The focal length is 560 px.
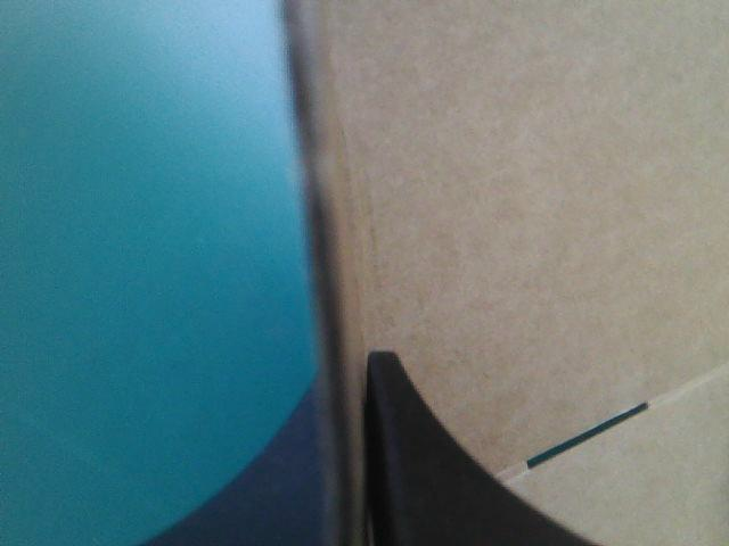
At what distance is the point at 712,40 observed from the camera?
0.26 metres

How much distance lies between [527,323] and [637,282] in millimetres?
54

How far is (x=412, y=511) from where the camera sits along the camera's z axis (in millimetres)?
64

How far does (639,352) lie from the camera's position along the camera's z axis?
0.27 m

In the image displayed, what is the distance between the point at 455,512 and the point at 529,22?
0.27 meters

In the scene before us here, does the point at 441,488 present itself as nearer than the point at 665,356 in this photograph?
Yes

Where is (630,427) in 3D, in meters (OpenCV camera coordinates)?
(0.127, 0.086, 0.268)

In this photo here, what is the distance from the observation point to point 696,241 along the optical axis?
264mm

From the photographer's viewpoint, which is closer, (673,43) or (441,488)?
(441,488)

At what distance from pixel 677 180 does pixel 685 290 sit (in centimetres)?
5.2

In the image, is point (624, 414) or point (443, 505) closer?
point (443, 505)

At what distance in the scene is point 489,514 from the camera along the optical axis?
6.4 cm

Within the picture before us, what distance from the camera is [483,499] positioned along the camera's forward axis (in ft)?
0.22

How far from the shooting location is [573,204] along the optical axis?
0.28 m

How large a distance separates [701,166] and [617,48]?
0.07 metres

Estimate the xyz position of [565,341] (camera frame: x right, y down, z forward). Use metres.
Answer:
(0.100, 0.047, 0.276)

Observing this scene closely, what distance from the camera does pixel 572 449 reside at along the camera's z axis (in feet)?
0.90

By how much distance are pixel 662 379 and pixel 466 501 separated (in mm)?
239

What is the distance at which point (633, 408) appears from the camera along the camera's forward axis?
26.9cm

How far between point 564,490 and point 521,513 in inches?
9.52

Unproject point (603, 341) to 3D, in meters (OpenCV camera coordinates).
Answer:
(0.116, 0.047, 0.272)
